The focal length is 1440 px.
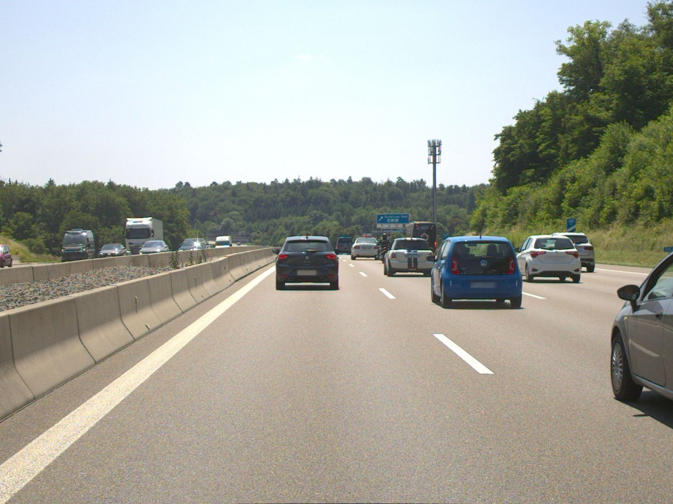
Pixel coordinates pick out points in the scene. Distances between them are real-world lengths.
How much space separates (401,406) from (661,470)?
3543 mm

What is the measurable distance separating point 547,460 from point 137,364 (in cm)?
756

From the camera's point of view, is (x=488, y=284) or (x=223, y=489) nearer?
(x=223, y=489)

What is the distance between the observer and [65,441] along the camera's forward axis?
406 inches

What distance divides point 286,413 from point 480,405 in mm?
1778

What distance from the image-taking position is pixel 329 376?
1499 centimetres

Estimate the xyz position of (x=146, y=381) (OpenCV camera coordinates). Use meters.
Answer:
(-1.90, 1.29, 14.43)

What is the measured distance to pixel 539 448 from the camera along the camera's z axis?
10.2 m

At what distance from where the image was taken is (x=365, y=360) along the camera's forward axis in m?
16.9

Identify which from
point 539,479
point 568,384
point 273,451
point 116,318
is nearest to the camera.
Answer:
point 539,479

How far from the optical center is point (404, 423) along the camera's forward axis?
11.4 meters

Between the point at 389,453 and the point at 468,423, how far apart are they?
174 centimetres

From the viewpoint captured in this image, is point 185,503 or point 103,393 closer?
point 185,503

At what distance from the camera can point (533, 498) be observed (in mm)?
8210

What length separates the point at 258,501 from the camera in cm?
805

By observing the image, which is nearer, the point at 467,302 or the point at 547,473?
the point at 547,473

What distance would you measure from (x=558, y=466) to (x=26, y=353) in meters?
5.38

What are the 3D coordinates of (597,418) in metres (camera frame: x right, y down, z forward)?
(2.12, 1.35, 11.72)

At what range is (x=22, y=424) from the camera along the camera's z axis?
36.9ft

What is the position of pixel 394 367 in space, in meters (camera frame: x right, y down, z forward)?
(0.64, 1.27, 15.94)

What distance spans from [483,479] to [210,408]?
3922 millimetres

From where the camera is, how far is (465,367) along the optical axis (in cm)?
1596

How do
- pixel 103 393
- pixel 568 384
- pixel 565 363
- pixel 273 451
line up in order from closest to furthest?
pixel 273 451, pixel 103 393, pixel 568 384, pixel 565 363
